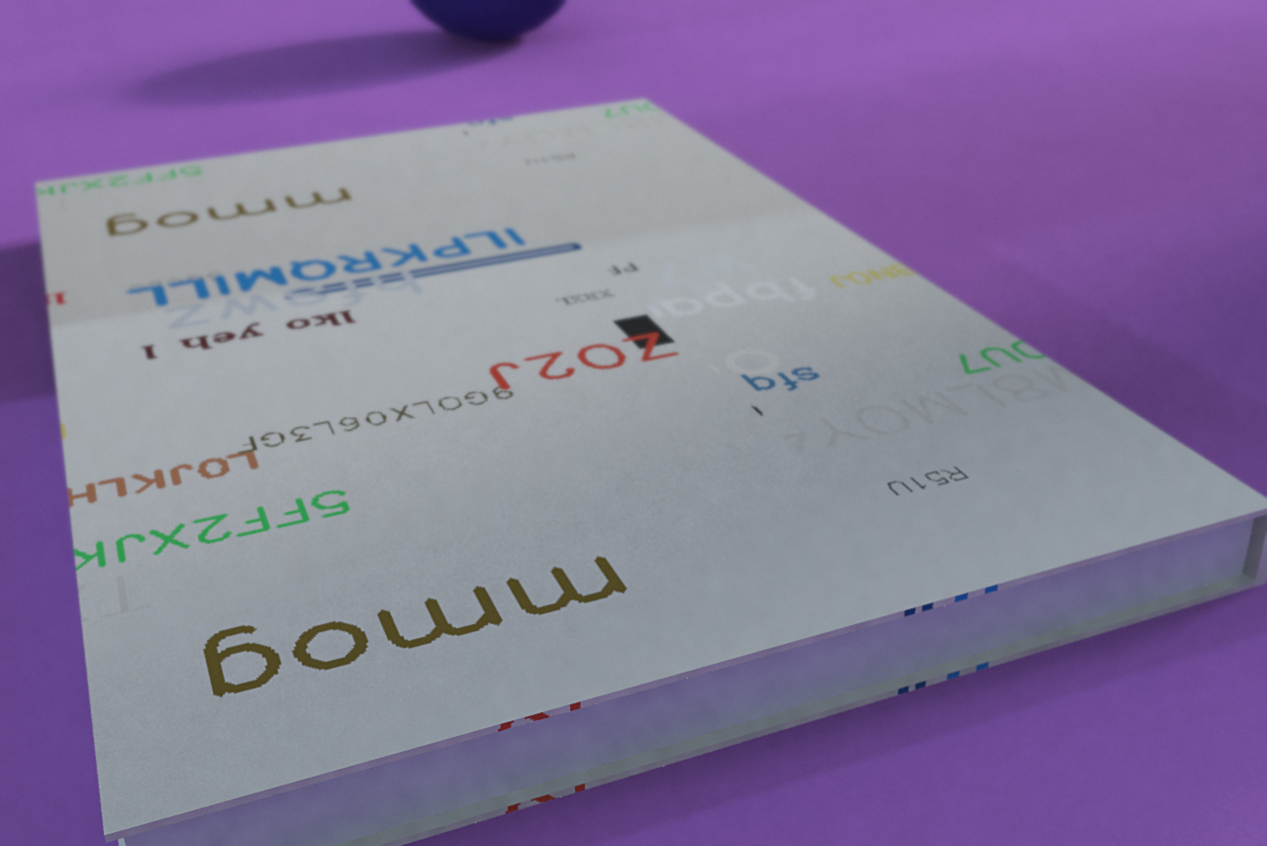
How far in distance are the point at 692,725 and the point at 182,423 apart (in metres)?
0.10

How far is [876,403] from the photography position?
0.22 m

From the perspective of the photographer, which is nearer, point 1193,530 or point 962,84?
point 1193,530

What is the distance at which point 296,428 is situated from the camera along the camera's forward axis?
21.6 cm

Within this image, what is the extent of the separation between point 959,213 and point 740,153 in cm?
6.8

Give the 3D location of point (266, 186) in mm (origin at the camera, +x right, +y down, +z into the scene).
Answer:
(-82, -53, 316)

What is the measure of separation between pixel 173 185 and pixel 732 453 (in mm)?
173

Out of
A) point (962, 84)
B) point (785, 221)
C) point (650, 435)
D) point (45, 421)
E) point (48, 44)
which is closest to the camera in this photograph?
point (650, 435)

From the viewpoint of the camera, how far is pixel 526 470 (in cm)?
20.3

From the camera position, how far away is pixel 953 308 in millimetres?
249

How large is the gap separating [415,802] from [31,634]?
6.9 centimetres

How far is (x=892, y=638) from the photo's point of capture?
0.576 feet

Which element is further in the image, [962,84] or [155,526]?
[962,84]

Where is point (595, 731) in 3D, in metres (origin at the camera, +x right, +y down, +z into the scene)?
(-0.004, 0.036, 0.163)

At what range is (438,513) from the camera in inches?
7.61

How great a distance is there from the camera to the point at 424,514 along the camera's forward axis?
193mm

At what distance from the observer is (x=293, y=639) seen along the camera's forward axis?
0.555 feet
